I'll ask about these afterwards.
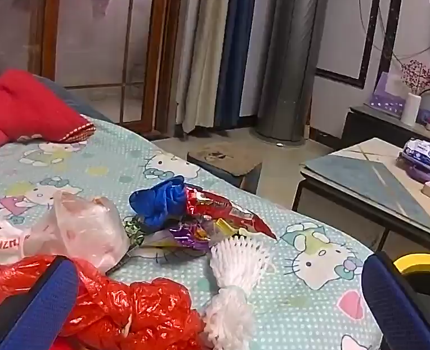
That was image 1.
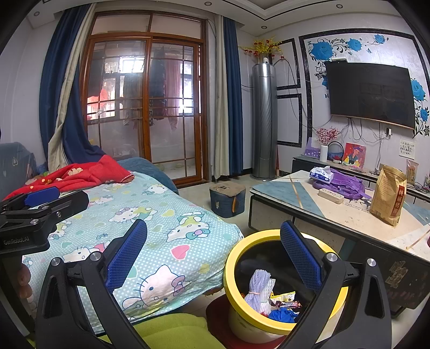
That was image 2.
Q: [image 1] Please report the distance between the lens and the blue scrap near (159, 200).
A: 0.33 m
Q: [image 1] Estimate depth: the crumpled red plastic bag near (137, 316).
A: 0.20 m
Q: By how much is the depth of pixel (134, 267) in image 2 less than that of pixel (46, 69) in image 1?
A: 1.46 m
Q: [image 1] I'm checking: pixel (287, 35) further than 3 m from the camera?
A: Nope
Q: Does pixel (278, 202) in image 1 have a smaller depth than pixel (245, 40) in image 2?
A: Yep
